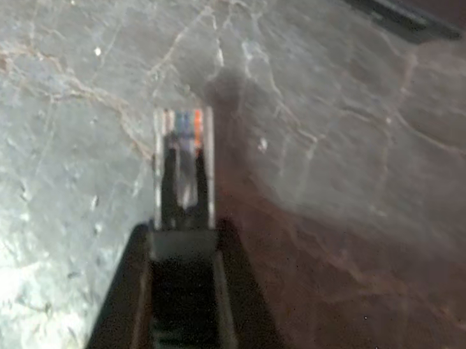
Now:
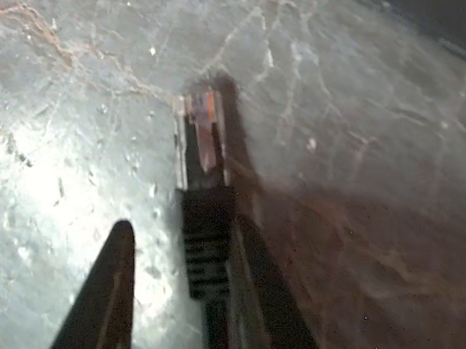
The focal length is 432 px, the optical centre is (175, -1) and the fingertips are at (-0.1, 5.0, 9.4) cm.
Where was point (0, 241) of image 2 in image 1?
out of view
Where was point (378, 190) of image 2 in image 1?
[328, 188]
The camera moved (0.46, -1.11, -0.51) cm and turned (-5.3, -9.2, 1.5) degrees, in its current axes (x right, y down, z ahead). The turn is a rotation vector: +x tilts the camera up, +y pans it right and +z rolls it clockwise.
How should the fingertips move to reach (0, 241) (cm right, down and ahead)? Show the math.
Match in image 1: out of view, so can't triangulate
Depth ≈ 12.5 cm
Right of the camera ≈ -5.1 cm
Down from the camera ≈ 6.6 cm
Offset = (right, down, depth) - fingertips = (-5.1, 6.6, 12.5) - (-0.1, 5.0, 9.4) = (-5.0, 1.6, 3.1) cm
Between the fingers? no
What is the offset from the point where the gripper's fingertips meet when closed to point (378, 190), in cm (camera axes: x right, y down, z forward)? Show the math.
Match in image 1: (328, 188)
Lens distortion: small
Without the rotation = (328, 188) rotated by (5.3, 9.2, -1.5) degrees = (409, 149)
Disparity in y = 149 - 190 = -41 px
Pixels from centre = 149 - (-1) = 150 px
Depth = (focal length · move down - pixels from centre · move ahead) / disparity = (432 · (-1.11) - 150 · (-0.51)) / (-41) = (-479.52 - (-76.5)) / (-41) = -403.02 / (-41) = 9.8 cm
Right of the camera ≈ 4.6 cm
Down from the camera ≈ 4.1 cm
Offset = (right, down, depth) - fingertips = (4.6, 4.1, 9.8) - (-0.1, 5.0, 9.4) = (4.7, -0.9, 0.4) cm
Between the fingers? maybe
